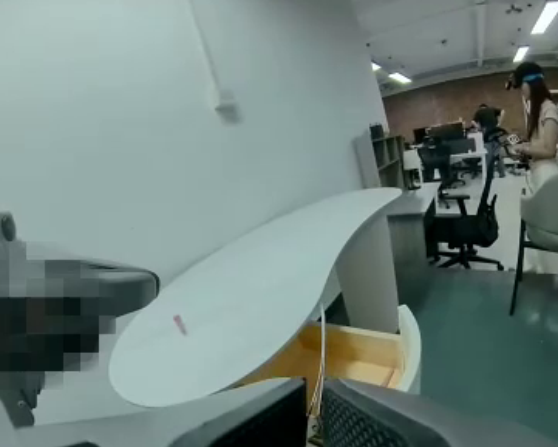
The picture puts the spot at pixel (413, 189) at a depth of 202 cm.
Measured from the camera, the drawer at (360, 356) is 45 cm away.
The Euclidean distance from the drawer at (360, 356) to the spot at pixel (384, 344) measures 9 cm.
